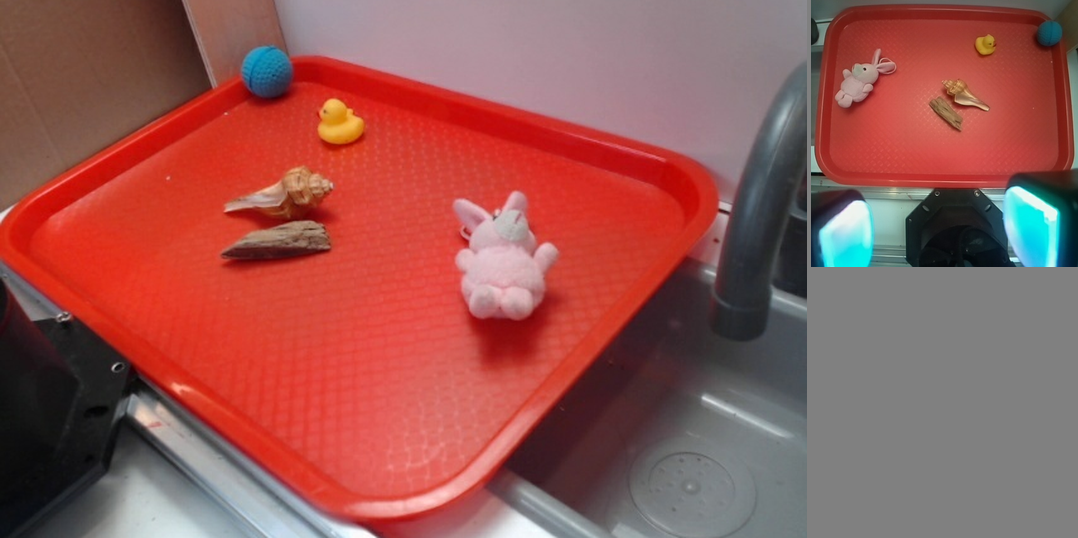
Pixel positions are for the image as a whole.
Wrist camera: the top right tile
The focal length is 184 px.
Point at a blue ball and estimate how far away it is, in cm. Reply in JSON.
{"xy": [1049, 33], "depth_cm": 28.4}
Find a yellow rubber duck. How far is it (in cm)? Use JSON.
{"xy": [986, 45], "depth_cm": 28.7}
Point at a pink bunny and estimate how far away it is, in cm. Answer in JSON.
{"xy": [859, 79], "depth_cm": 26.6}
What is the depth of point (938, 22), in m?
0.307
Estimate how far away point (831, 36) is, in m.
0.291
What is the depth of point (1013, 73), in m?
0.301
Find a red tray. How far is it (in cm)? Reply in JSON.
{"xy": [938, 161], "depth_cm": 28.6}
